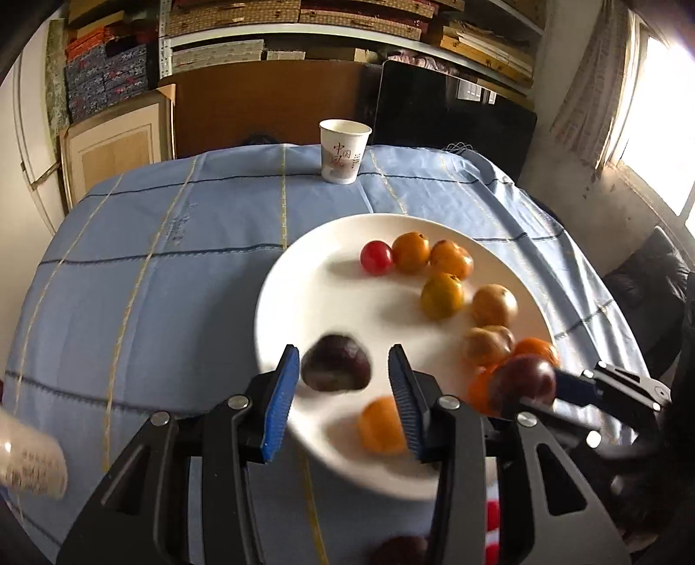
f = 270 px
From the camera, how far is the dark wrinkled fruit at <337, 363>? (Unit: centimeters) around 12.4 cm
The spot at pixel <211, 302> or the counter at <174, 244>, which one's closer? the spot at pixel <211, 302>
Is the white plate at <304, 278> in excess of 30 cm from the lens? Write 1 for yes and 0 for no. 0
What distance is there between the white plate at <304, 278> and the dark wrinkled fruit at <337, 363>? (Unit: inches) around 4.2 in
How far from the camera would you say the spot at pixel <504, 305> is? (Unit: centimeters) around 20.0 cm
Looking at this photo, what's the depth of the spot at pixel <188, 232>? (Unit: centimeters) around 26.9 cm
